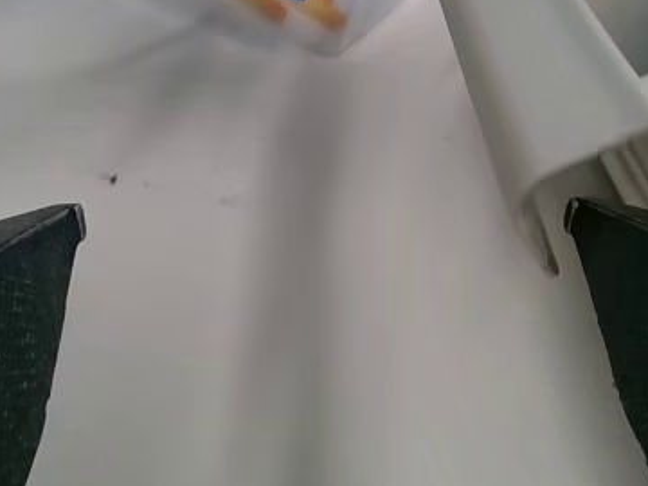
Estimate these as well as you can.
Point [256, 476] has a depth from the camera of 18.2 cm.
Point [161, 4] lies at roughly 34.6 cm from the camera.
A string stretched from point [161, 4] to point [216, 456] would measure 24.4 cm.
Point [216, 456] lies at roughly 18.4 cm from the camera.
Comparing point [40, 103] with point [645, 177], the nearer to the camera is point [645, 177].
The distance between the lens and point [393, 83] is 33.0 cm.
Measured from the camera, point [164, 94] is 29.3 cm away.
